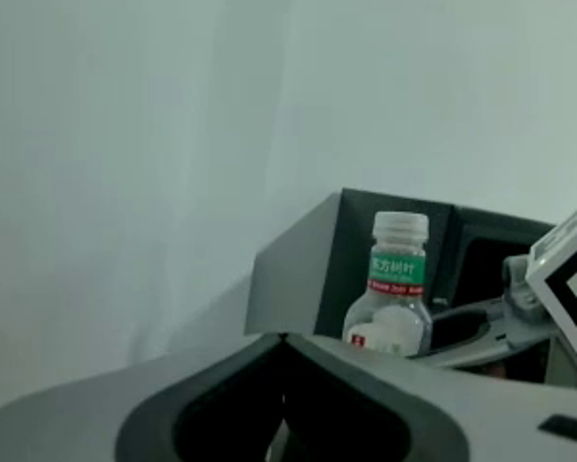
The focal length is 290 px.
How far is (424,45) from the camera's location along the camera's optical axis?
23.40 inches

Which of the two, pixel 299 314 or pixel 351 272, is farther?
pixel 299 314

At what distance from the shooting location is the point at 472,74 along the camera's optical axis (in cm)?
62.7

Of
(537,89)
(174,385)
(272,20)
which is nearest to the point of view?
(174,385)

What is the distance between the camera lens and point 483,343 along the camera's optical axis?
16.5 cm

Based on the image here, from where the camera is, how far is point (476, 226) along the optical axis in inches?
12.00

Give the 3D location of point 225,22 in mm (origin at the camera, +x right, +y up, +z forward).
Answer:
(-118, 395, 461)

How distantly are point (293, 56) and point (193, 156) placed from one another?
0.31 metres

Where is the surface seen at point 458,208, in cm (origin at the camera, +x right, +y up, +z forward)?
(18.7, 2.1, 29.7)

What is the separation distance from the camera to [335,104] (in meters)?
0.60

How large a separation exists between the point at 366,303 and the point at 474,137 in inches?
26.84

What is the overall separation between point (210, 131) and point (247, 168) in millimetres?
96

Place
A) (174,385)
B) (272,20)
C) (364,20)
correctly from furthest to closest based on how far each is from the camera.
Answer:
(364,20) → (272,20) → (174,385)

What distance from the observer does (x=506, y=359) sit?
150 mm

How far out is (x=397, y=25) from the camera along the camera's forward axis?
57.5 cm

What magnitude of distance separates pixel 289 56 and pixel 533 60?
771 millimetres

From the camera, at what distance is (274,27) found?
19.24 inches

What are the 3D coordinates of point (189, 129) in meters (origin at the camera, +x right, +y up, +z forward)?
(-0.180, 0.181, 0.490)

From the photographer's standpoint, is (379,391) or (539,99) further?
(539,99)

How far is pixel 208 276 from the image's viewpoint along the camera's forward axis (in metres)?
0.56

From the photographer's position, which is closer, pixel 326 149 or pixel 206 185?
pixel 206 185

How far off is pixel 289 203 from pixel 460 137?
1.540 ft

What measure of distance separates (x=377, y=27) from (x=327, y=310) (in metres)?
0.66
